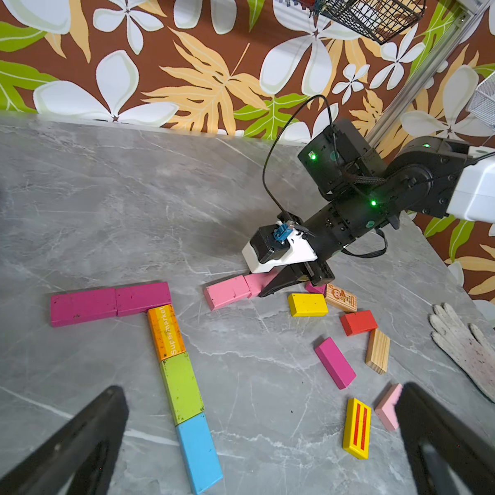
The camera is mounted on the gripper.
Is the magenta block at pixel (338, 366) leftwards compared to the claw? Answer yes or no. no
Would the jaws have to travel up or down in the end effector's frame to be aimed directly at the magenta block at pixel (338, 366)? It's down in the gripper's frame.
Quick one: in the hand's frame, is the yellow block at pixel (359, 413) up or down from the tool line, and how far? You'd move 26 cm down.
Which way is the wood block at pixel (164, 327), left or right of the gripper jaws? I'm going with left.
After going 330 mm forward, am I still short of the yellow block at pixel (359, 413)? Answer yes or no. no
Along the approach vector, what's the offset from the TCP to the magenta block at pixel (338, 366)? 21 cm or so.
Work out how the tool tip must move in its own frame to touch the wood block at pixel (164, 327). Move 11 cm left, 14 cm down and 18 cm forward.
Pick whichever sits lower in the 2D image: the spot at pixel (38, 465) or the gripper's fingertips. The spot at pixel (38, 465) is lower in the 2D image.
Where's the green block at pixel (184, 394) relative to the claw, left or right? The green block at pixel (184, 394)? left.
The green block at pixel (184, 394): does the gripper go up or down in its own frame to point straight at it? Move the gripper down.
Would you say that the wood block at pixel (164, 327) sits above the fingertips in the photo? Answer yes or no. Yes.
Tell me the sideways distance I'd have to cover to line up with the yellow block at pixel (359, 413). About 13 cm right.
